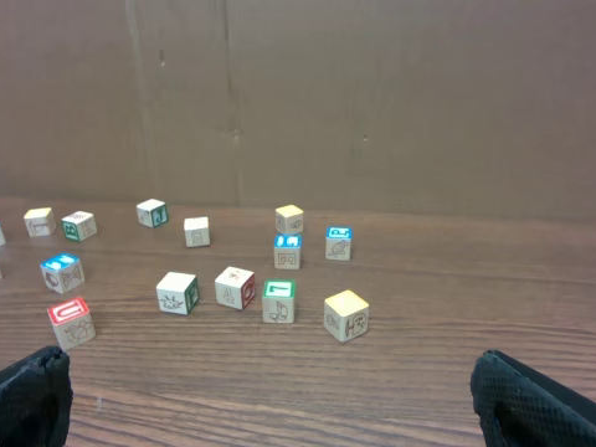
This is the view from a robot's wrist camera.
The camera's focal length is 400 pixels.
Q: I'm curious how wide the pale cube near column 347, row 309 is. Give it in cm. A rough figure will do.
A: Close to 4 cm.
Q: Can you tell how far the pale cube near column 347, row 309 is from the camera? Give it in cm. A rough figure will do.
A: It's roughly 36 cm from the lens.
